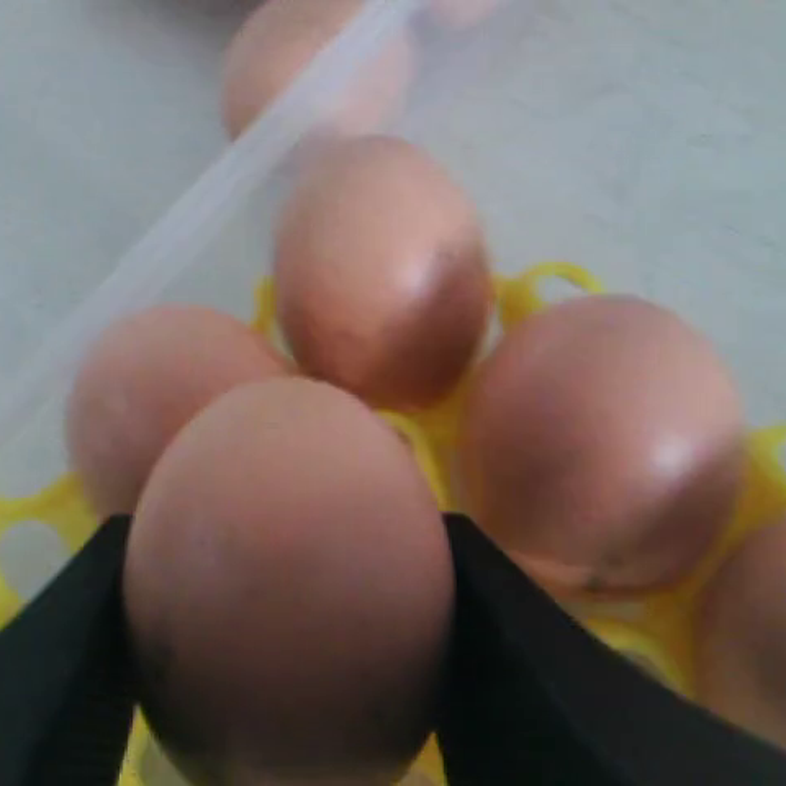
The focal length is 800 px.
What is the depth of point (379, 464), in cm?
9.8
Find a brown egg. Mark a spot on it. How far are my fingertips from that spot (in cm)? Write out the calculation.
Where the fingertips would meet: pixel (287, 574), depth: about 12.0 cm
Brown egg: pixel (287, 588), depth: about 8.8 cm
Ahead = object depth - fingertip depth = 8.8 - 12.0 = -3.2 cm
Right of the fingertips: about 0.0 cm
Down from the fingertips: about -0.7 cm
Distance = sqrt(ahead^2 + right^2 + down^2) = sqrt((-3.2)^2 + 0.0^2 + (-0.7)^2) = 3.3 cm
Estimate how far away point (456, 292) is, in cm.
15.5
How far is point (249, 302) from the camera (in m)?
0.22
